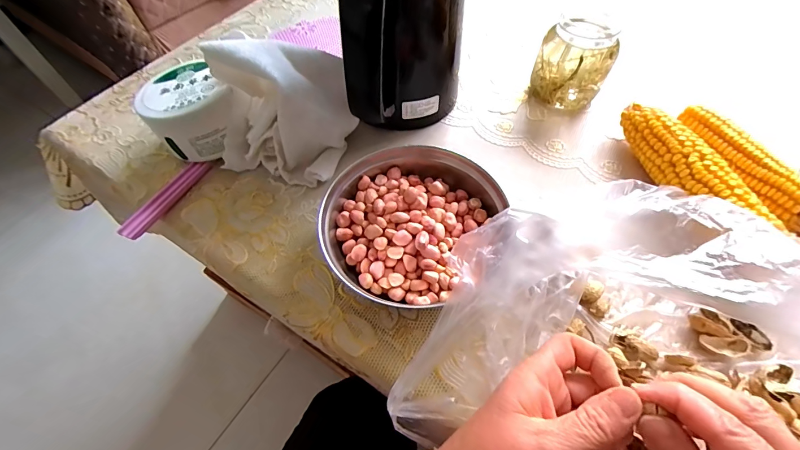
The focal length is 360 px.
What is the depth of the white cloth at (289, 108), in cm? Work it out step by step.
Edge pixels: (201, 42), (329, 178)
True size ≈ 17.0 cm
Apparent size = sqrt((329 - 201)^2 + (178 - 42)^2) = 187 px
Distance from the camera = focal length * true size / apparent size = 360 * 17.0 / 187 = 32.7 cm
